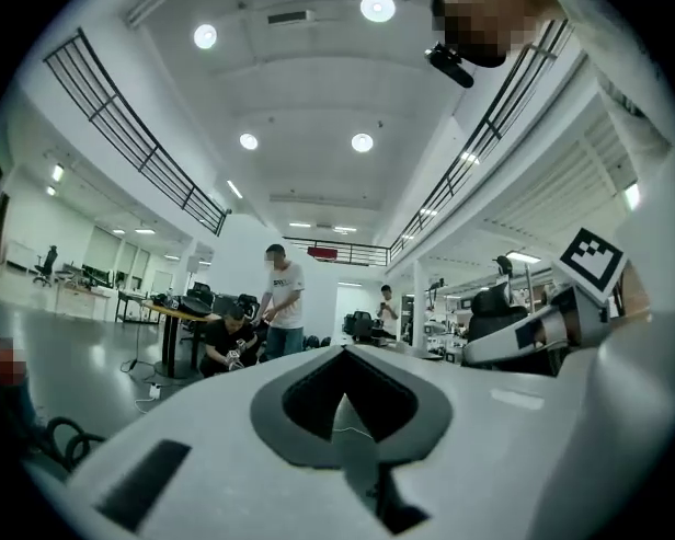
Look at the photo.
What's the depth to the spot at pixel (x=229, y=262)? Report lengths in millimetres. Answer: 4172
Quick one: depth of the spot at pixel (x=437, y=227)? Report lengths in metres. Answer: 2.711
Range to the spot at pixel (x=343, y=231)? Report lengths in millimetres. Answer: 8816
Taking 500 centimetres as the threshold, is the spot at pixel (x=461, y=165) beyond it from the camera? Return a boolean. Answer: False
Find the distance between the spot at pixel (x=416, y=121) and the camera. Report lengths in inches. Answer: 121.4
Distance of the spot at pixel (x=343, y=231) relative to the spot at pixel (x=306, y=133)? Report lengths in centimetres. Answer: 537.4
